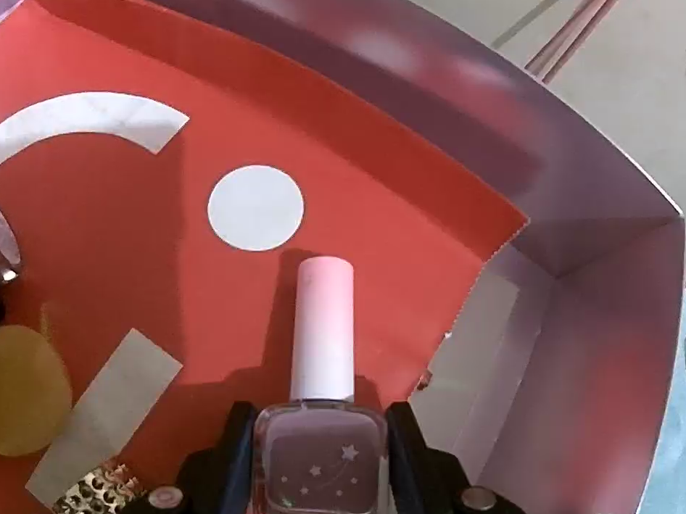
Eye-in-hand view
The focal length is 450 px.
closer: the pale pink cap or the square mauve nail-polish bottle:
The square mauve nail-polish bottle.
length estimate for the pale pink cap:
4.1 centimetres.
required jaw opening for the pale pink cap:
1.7 centimetres.
